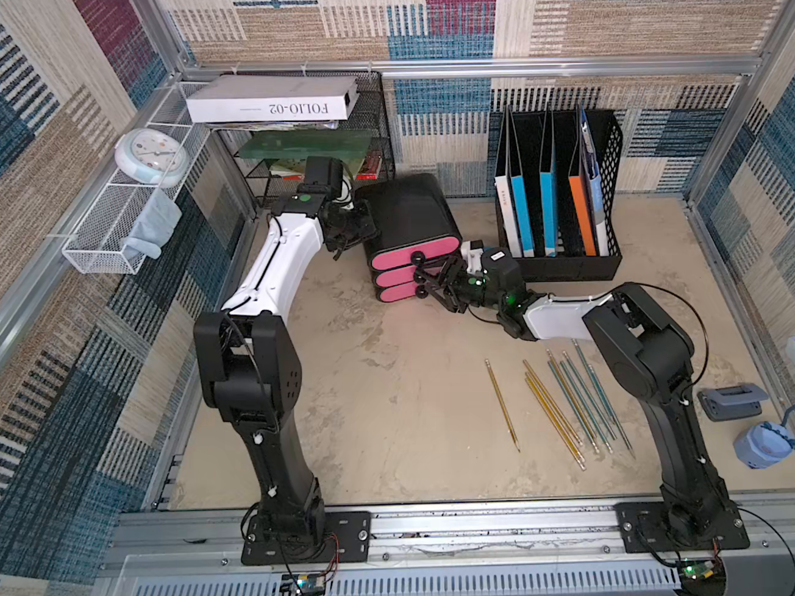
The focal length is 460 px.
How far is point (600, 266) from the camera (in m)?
1.02
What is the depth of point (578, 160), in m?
0.88
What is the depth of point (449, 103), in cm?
105.5
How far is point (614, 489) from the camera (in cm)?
79.8
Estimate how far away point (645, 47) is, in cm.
95.2
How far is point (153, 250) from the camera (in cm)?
67.0
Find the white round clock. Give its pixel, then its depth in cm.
(158, 157), 76.9 cm
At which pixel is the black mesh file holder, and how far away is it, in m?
(552, 214), 0.923 m
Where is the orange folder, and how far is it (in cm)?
(588, 232), 97.0 cm
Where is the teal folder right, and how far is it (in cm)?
(548, 192), 87.8 cm
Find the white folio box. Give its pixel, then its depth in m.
(245, 99), 0.799 m
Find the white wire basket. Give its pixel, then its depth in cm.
(117, 233), 71.6 cm
